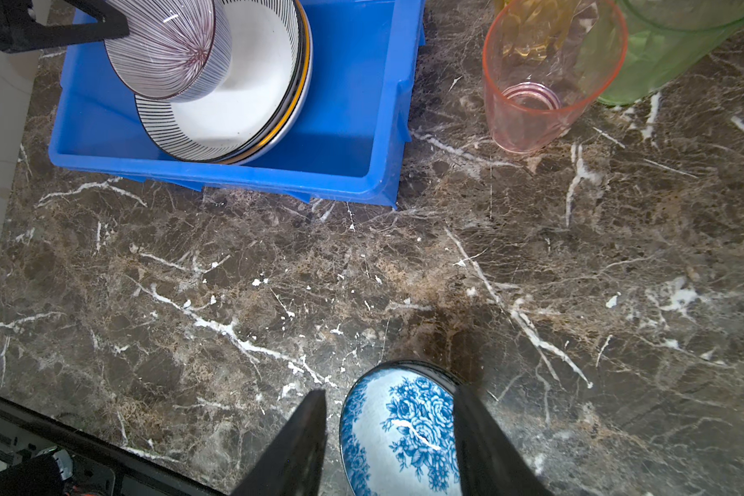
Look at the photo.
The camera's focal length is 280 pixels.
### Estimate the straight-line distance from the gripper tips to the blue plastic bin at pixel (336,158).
approx. 25.7cm

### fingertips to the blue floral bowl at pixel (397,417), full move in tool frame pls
right by 0.8cm, then down by 14.5cm, then forward by 9.1cm

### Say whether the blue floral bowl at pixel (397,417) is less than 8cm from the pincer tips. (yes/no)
no

